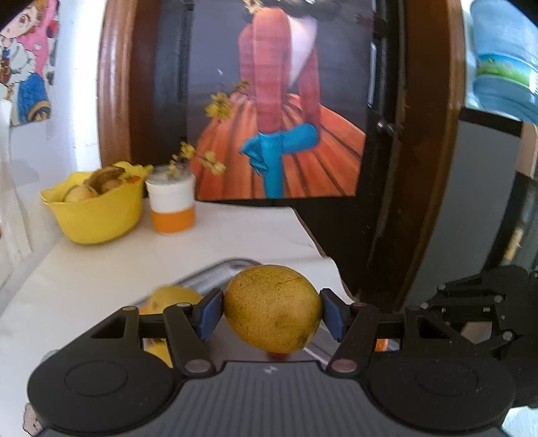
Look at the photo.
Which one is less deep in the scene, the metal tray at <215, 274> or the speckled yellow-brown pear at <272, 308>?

The speckled yellow-brown pear

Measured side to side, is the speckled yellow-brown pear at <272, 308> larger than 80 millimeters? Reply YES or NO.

NO

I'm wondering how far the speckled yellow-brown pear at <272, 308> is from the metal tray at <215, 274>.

19 centimeters

